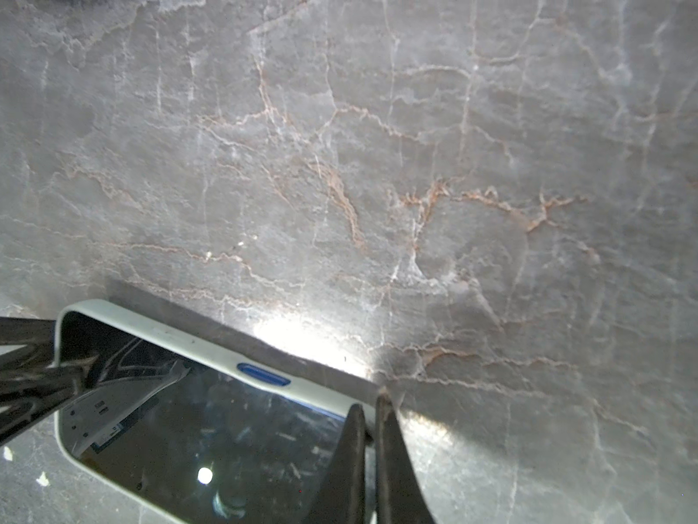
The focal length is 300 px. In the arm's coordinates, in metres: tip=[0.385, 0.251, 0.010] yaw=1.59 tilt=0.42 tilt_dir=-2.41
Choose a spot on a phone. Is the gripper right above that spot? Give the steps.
Phone: pixel (199, 430)
Where the gripper would land: (374, 398)
Error right in the picture: about -0.074 m
Error up in the picture: about -0.025 m
Picture right, in the arm's axes = (cos(yaw), sin(yaw)) = (cos(1.59), sin(1.59)) = (-0.019, 1.000)
Picture up, in the arm's axes = (-sin(yaw), cos(yaw)) = (-1.000, -0.019)
Move = error right * picture right + error up * picture up = -0.074 * (-0.019, 1.000) + (-0.025) * (-1.000, -0.019) = (0.026, -0.074) m
Target = tip + move = (0.385, 0.251) + (0.026, -0.074) = (0.411, 0.177) m
Length of the move = sqrt(0.026^2 + (-0.074)^2) = 0.078 m
Lined up (within 0.02 m)? 0.078 >= 0.02, so no
